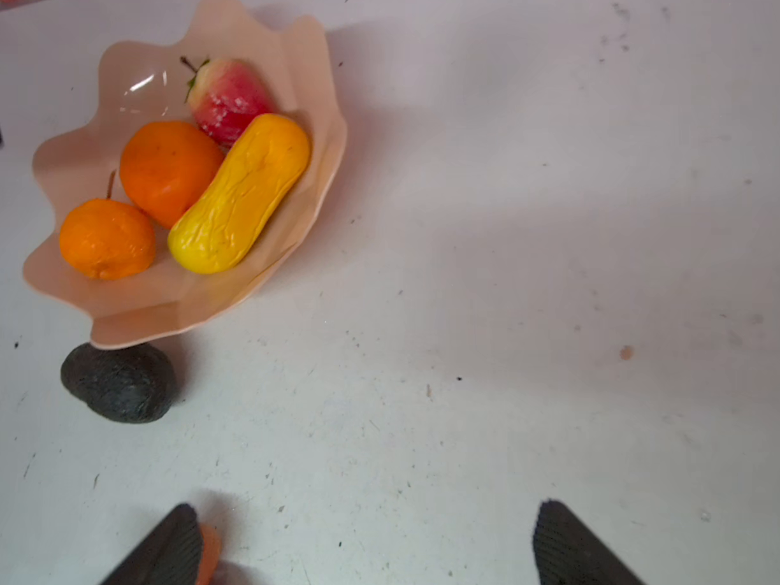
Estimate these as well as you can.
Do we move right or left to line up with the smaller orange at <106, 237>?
left
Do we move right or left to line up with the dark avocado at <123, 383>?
left
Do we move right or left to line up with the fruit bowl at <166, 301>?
left
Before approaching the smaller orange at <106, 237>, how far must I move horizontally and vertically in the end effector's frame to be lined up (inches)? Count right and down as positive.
[-6.9, 0.9]
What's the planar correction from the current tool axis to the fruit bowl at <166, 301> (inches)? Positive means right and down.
[-5.4, 2.4]
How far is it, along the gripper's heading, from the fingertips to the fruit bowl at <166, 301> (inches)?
8.1
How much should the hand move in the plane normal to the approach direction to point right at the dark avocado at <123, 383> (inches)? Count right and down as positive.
[-5.9, 3.6]
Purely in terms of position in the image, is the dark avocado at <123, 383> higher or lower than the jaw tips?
higher
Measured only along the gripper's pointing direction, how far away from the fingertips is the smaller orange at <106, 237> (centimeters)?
22.1
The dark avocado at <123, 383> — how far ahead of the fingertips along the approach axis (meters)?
0.157
